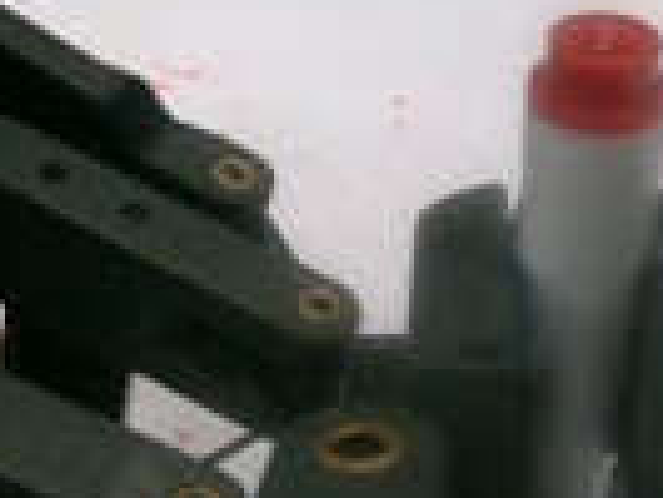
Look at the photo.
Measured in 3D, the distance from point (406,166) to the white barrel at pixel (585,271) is 10.2 inches.
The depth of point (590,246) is 3.3 inches.
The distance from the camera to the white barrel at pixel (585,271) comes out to 3.4 inches.
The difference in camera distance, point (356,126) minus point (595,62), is 11.2 inches.
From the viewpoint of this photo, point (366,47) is 15.9 inches away.
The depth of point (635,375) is 3.6 inches.
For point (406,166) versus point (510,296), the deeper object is point (406,166).
